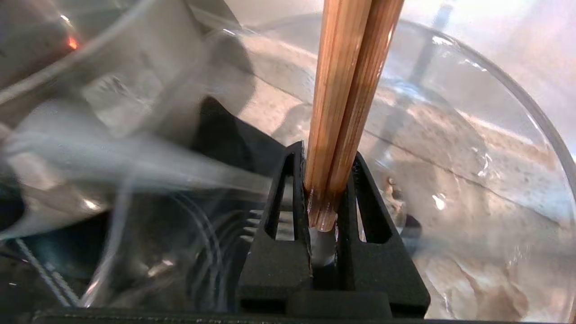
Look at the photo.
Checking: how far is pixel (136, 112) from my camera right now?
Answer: about 7.1 inches
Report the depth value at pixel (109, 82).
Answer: about 6.2 inches
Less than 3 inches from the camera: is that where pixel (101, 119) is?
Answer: no
